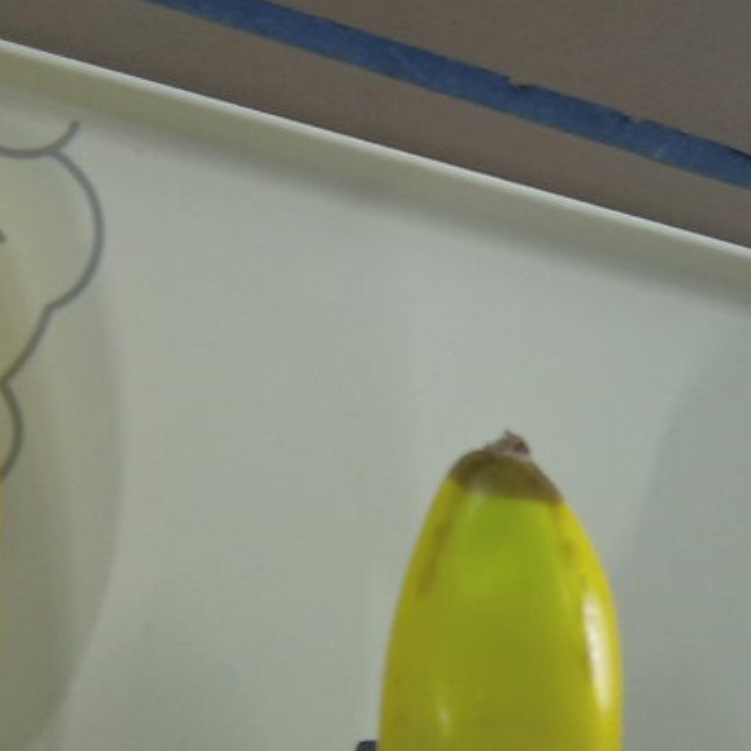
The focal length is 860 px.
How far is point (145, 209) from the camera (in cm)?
20.9
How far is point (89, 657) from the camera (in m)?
0.195
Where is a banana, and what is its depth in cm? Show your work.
Position in the image: (504, 653)
Endpoints: (400, 601), (611, 601)
Size in the image = 611 - 400 = 211 px
Real size: about 3.2 cm
Depth = focal length * real size / size in the image = 860 * 3.2 / 211 = 13.0 cm
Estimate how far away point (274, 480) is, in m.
0.202
